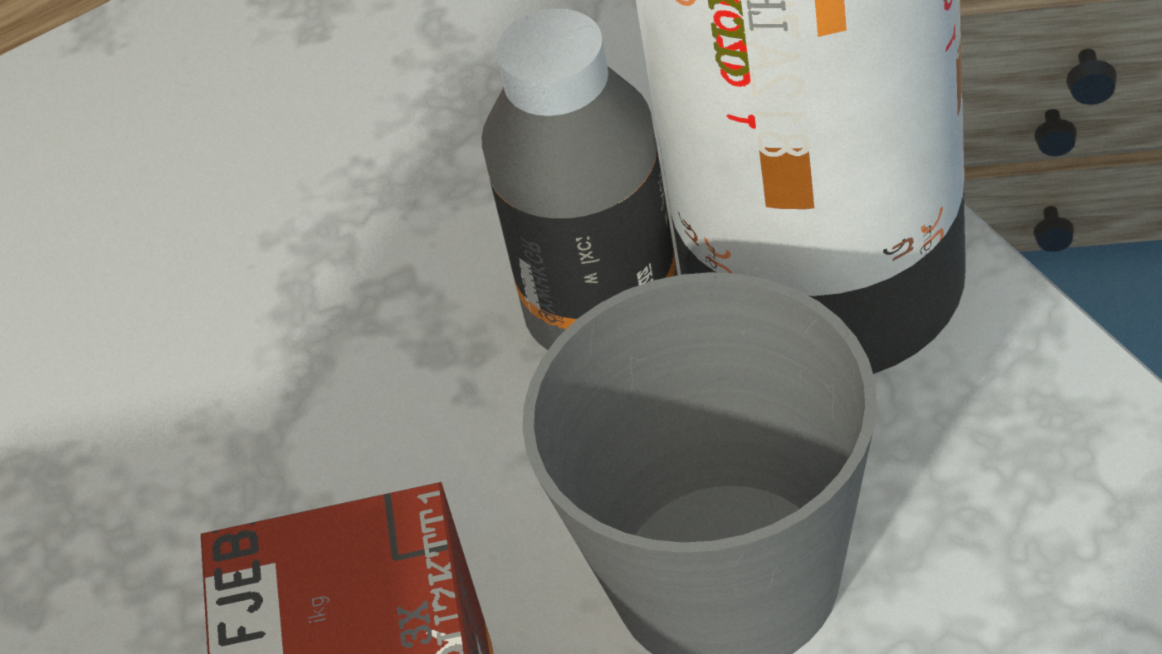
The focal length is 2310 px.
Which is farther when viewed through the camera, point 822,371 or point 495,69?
point 495,69

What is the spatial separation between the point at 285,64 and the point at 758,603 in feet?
1.04

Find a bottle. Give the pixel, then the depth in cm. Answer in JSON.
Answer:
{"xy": [573, 173], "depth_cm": 65.4}

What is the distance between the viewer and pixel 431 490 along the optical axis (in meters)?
0.59

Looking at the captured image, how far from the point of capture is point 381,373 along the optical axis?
722 millimetres

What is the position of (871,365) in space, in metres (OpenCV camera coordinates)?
(0.087, 0.012, 0.691)

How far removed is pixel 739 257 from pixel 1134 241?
1031 millimetres

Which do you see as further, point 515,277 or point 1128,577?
point 515,277

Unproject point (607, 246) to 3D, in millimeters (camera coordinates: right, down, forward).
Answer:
(8, -23, 675)

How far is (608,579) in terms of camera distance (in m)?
0.61

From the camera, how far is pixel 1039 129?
152.1cm

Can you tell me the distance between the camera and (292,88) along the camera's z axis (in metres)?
0.81

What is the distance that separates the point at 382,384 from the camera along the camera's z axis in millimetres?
719

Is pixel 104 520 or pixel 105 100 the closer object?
pixel 104 520

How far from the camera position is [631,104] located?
662 mm

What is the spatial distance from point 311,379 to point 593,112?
0.454 ft

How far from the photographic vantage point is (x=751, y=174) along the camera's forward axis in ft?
2.07

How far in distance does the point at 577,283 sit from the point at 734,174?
7.2 centimetres
